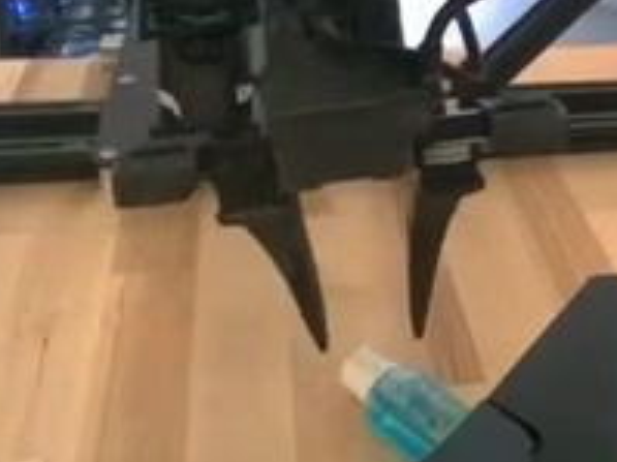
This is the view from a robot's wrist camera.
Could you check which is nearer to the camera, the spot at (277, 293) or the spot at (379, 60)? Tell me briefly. The closer one is the spot at (379, 60).
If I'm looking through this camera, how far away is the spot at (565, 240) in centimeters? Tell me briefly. Approximately 56.3 centimeters.
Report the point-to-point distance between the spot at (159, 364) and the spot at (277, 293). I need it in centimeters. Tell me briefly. About 7.2 centimeters, straight-line.
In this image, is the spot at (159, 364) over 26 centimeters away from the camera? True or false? true
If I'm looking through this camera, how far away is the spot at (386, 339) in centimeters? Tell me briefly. I'd say 49.8 centimeters.
